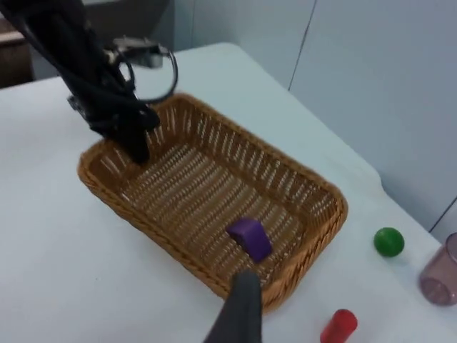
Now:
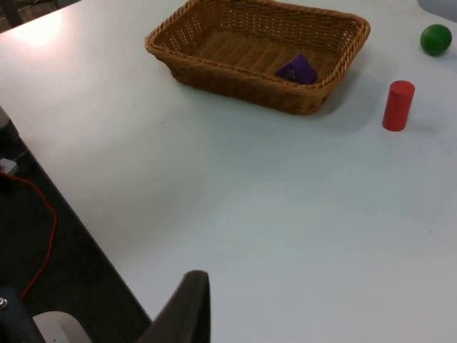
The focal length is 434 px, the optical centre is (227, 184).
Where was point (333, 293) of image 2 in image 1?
out of view
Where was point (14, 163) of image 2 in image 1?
out of view
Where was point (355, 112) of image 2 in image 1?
[298, 313]
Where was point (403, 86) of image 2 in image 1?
[345, 318]
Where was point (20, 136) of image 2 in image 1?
out of view
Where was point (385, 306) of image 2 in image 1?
out of view
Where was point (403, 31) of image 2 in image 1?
[362, 215]
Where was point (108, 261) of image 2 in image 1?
out of view
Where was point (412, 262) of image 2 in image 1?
out of view
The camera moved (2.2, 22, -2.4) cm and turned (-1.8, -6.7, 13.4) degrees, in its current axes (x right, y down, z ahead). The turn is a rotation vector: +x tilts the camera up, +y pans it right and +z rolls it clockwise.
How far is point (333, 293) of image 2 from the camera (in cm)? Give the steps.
Match in image 1: out of view, so can't triangulate
Depth by eye ~ 42.3 cm
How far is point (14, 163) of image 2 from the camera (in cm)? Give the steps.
Match in image 1: out of view, so can't triangulate
Depth by eye ~ 169.1 cm
